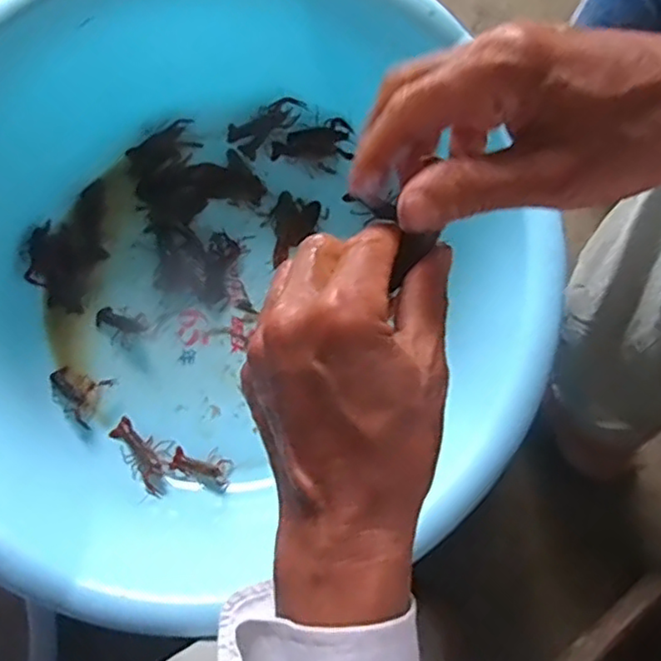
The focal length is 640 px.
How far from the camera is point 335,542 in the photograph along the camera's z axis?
23.9 cm

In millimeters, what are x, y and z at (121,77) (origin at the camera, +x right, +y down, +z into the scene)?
(-217, -264, 635)

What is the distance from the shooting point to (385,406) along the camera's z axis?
0.237m

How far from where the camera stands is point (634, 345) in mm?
505

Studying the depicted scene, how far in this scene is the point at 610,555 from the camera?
677 mm

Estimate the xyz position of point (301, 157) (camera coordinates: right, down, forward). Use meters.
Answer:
(-0.034, -0.200, 0.725)

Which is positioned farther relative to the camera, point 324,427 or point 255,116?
point 255,116

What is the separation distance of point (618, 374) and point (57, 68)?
571 millimetres

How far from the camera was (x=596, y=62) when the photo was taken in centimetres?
22.3

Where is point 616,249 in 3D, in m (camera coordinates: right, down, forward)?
(0.220, -0.065, 0.511)

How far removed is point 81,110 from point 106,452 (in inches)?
14.05

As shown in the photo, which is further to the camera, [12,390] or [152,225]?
[152,225]

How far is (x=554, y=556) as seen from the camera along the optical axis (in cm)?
68.1

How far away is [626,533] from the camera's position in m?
0.676

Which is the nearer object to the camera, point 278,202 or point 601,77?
point 601,77

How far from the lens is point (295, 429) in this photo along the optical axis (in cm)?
24.9

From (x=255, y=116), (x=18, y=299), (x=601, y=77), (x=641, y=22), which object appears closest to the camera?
(x=601, y=77)

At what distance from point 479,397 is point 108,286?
420mm

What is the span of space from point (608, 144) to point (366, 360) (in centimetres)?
11.5

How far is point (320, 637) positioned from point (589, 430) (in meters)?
0.455

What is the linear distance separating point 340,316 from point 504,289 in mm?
295

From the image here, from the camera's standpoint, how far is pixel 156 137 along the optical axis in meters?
0.710

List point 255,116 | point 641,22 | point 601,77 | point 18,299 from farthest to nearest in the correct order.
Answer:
point 255,116
point 18,299
point 641,22
point 601,77
